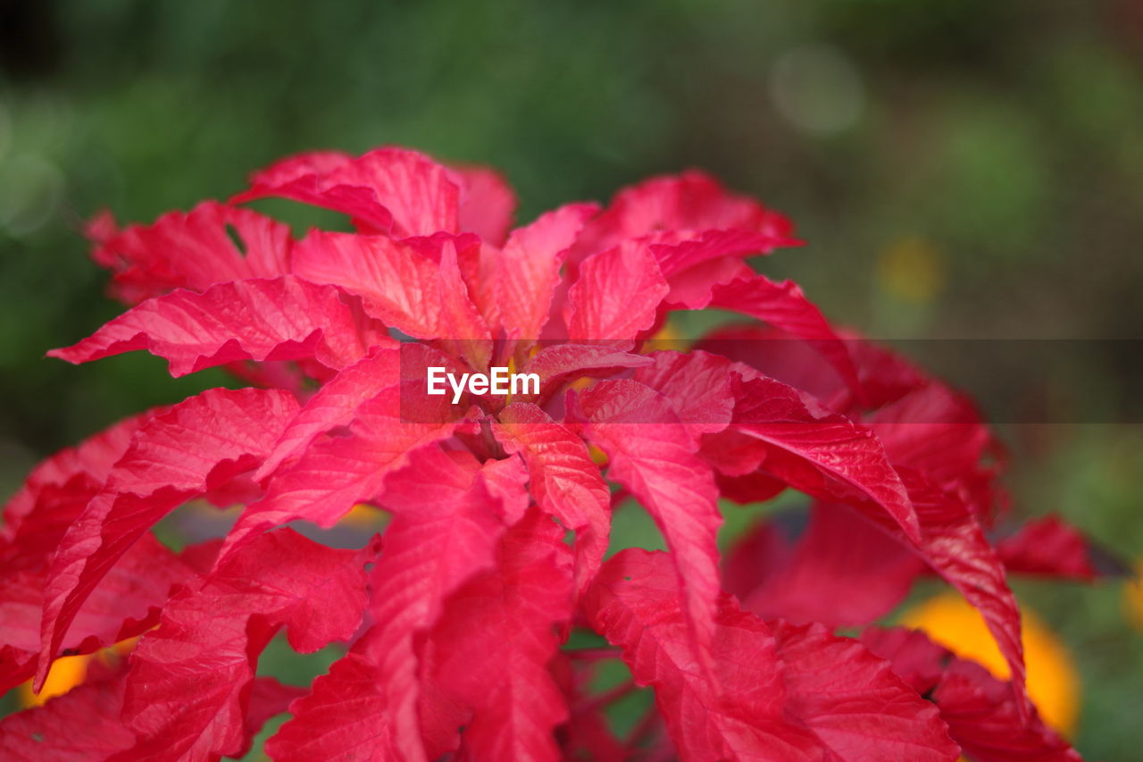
From the pink-red leaf at [757, 680], how far is the red leaf at [240, 327]? Answer: 16.4 centimeters
Does the gap between the lens and the red leaf at [240, 327] exceed 20 centimeters? Write 1 for yes and 0 for no. Answer: 1
Estimate the camera's range to the pink-red leaf at [757, 680]. Answer: 33.7 centimeters
does the point at [703, 514] sit closer to the lens than the point at [780, 602] does
Write 1 for yes and 0 for no. Answer: 1
More than 63 centimeters between the camera and the point at [654, 647]? Write 1 for yes and 0 for no. Answer: 0
For this image, determine the depth of the point at [423, 267]. Answer: 38.1 centimeters
